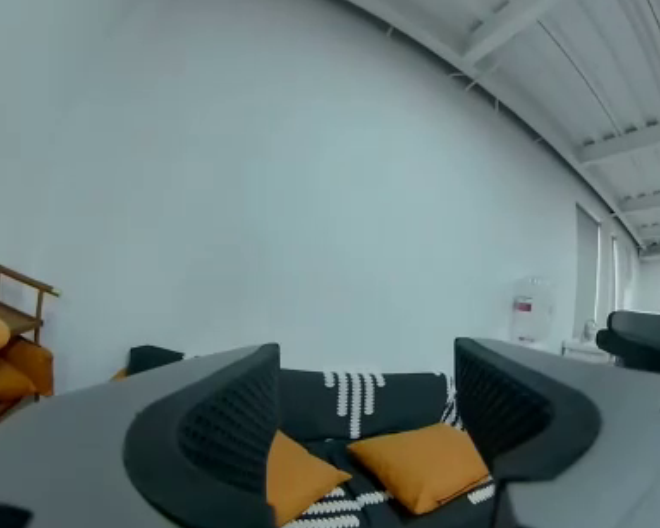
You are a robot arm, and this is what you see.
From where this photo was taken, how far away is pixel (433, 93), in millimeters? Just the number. 1428
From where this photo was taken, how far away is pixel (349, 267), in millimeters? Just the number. 1215
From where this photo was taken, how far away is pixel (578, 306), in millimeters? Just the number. 2235
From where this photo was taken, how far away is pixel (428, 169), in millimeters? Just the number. 1393
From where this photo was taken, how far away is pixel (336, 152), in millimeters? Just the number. 1195
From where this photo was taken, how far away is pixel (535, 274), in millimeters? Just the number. 1769
